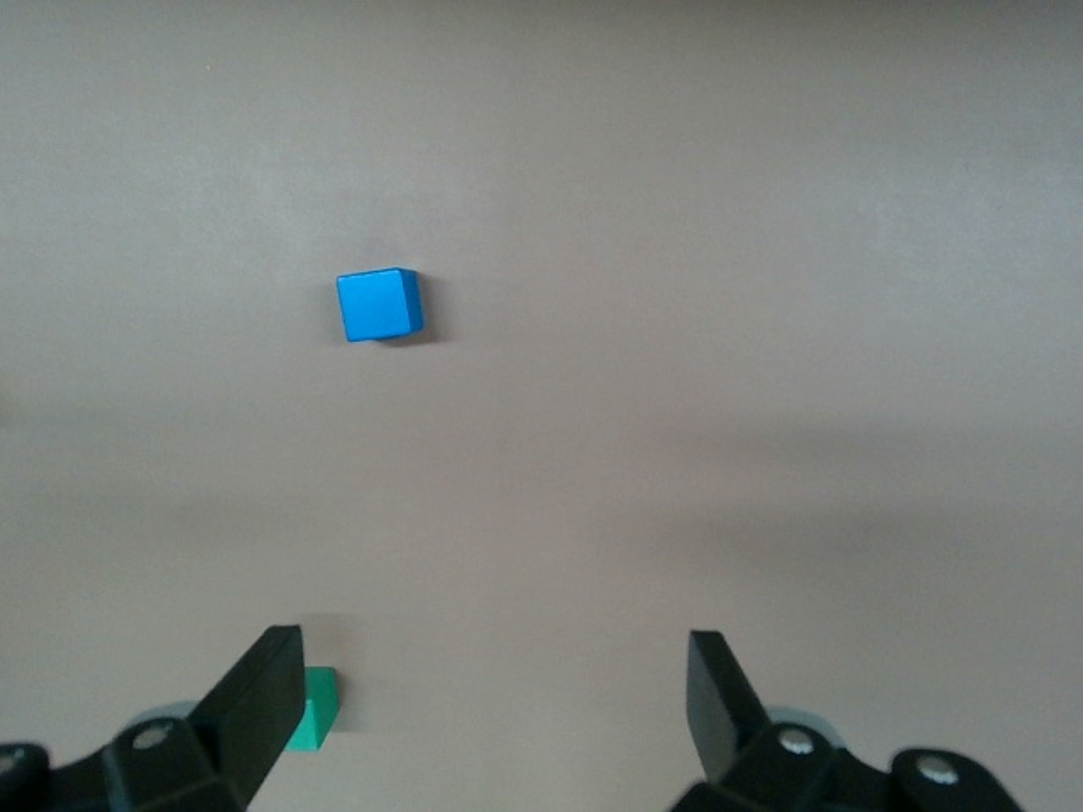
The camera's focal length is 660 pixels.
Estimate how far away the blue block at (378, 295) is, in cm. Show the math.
True size ≈ 4.9 cm
Edge pixels: (375, 271), (386, 338)
Apparent size = √((386 - 375)² + (338 - 271)²) = 68 px
Distance = focal length × true size / apparent size = 660 × 4.9 / 68 = 47.6 cm
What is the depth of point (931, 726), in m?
0.580
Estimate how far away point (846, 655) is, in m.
0.569
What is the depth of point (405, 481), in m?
0.552
